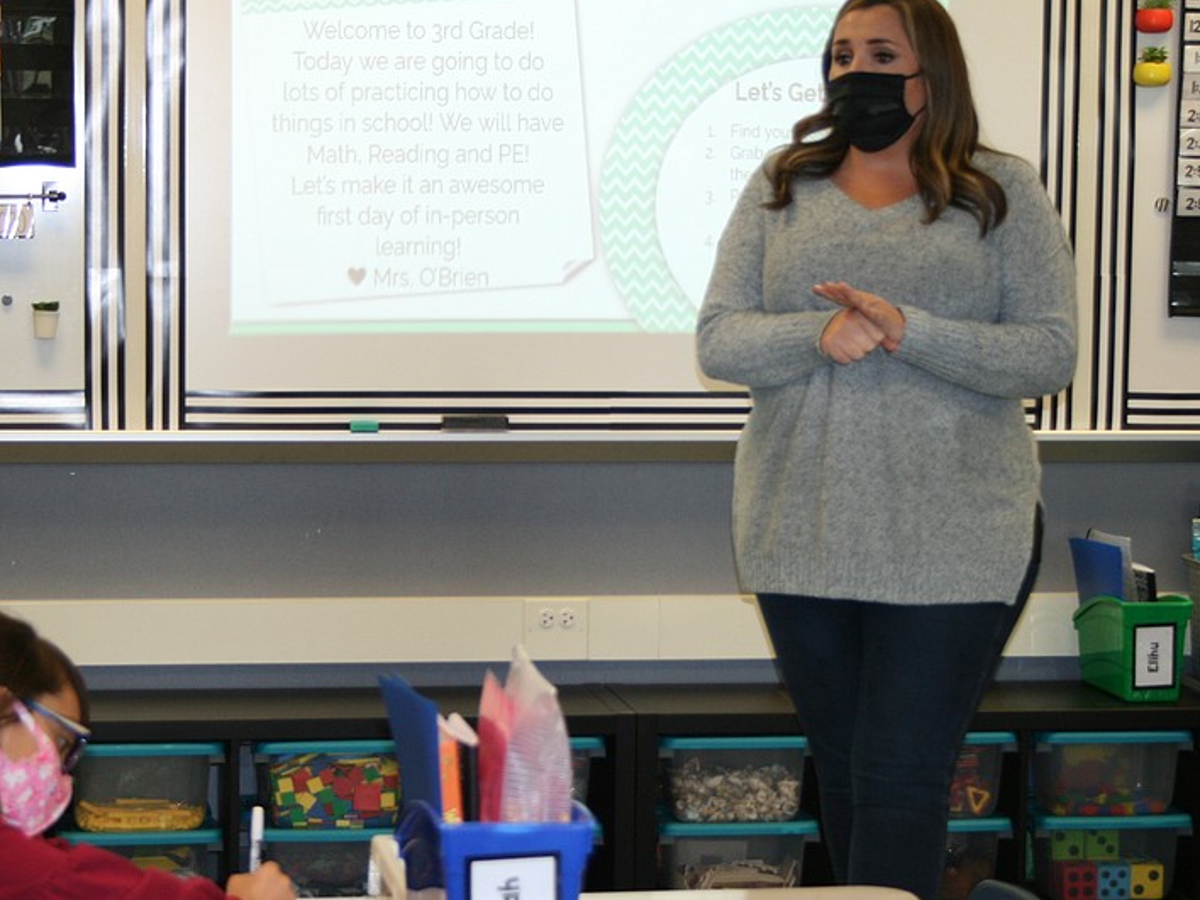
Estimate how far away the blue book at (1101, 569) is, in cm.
406.6
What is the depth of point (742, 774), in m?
3.836
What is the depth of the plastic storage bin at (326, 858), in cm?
376.8
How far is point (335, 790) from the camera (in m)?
3.703
